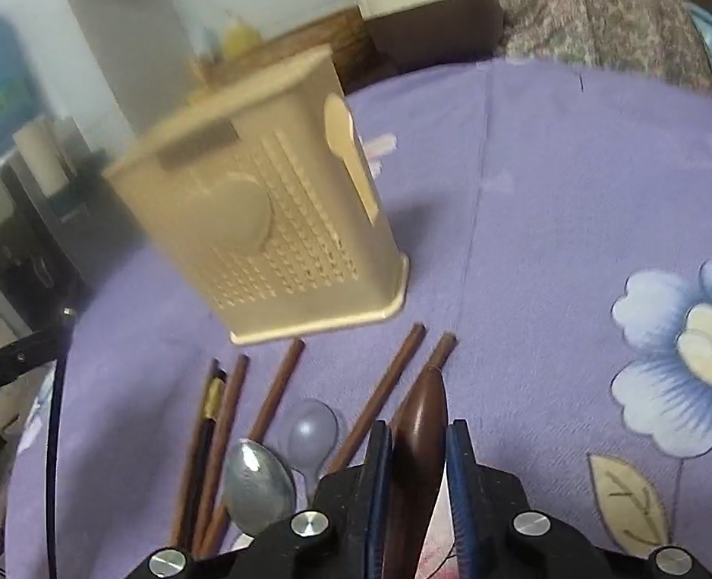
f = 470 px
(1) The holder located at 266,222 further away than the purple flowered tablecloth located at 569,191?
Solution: no
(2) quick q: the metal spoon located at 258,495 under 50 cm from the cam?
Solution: yes
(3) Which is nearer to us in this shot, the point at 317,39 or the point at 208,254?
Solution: the point at 208,254
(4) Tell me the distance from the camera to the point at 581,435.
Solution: 18 cm
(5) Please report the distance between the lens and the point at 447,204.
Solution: 35 cm
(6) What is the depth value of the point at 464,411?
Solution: 21 cm
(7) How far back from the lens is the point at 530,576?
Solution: 6 cm
